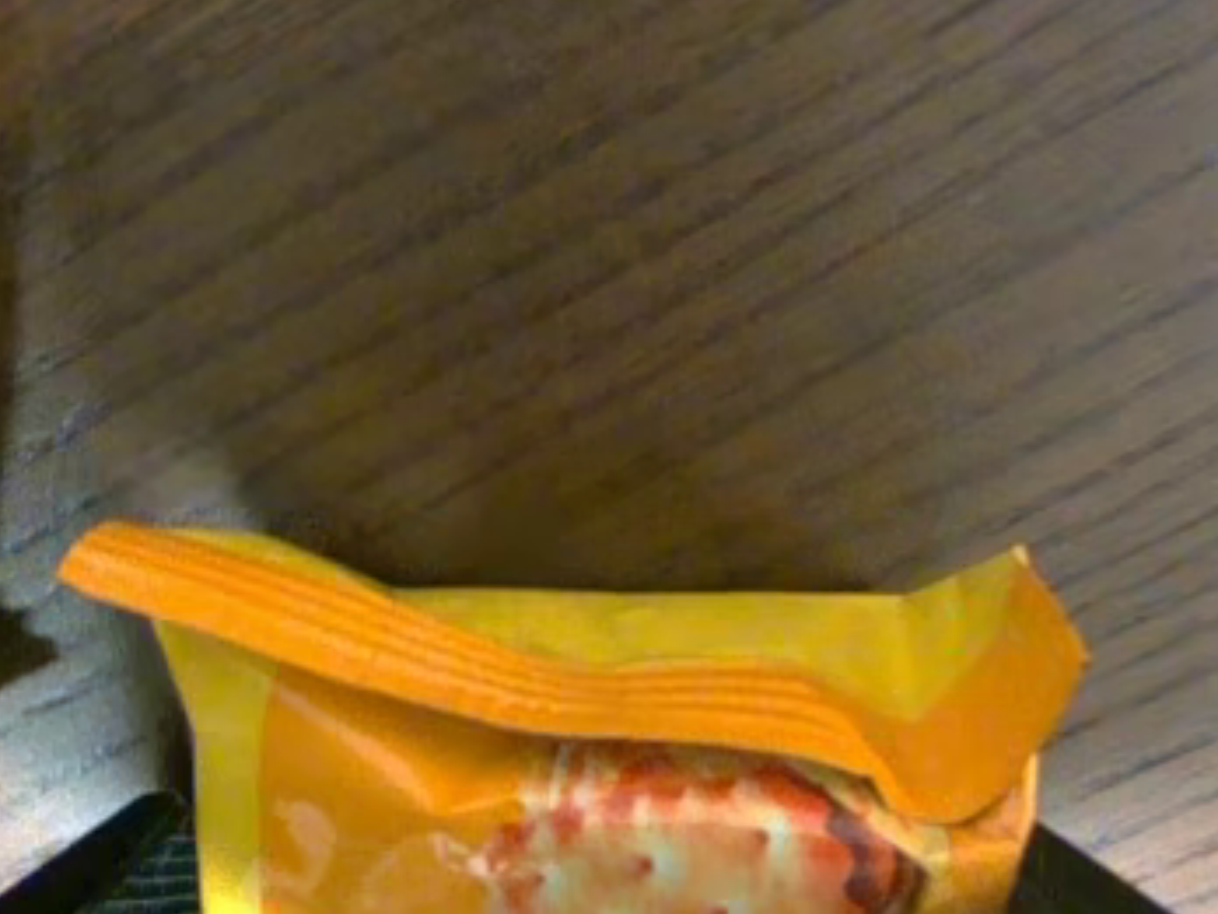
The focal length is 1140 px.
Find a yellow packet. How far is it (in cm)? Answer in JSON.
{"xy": [610, 831], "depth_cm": 7.4}
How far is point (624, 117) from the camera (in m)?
0.076
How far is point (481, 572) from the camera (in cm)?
8.8
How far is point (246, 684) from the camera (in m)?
0.079
